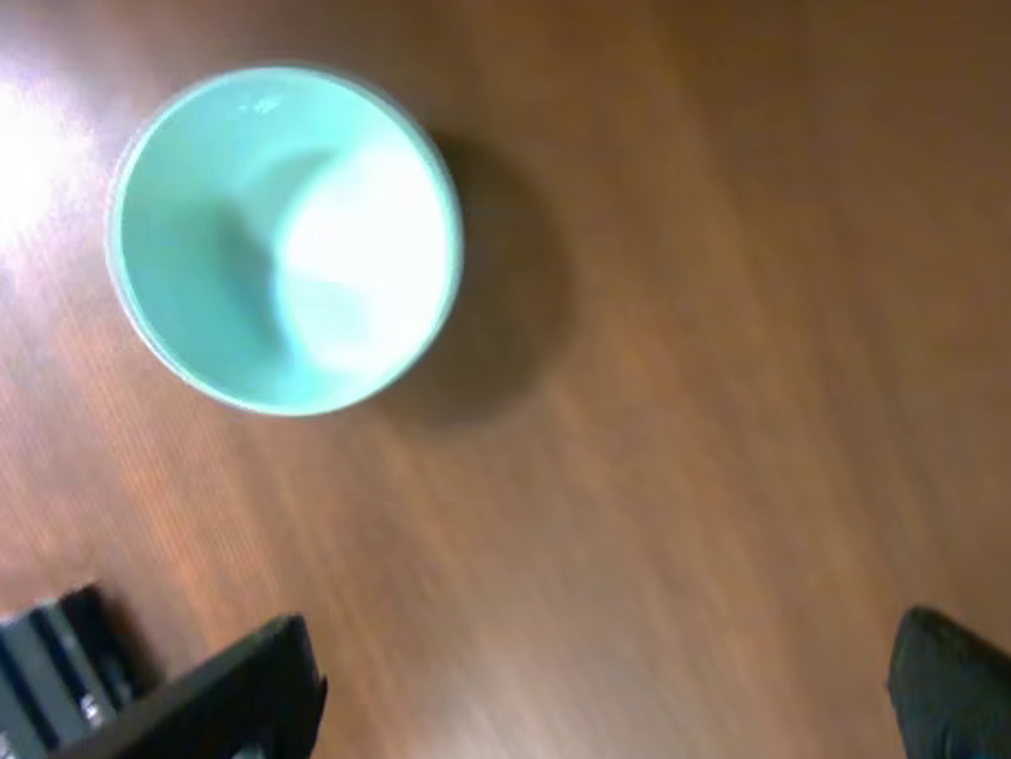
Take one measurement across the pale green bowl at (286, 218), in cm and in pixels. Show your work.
Real size ≈ 12.1 cm
Edges: (284, 69), (284, 414)
Apparent size = 414 − 69 = 345 px
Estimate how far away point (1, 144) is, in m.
0.287
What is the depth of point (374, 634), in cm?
31.5
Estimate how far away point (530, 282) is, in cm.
30.2
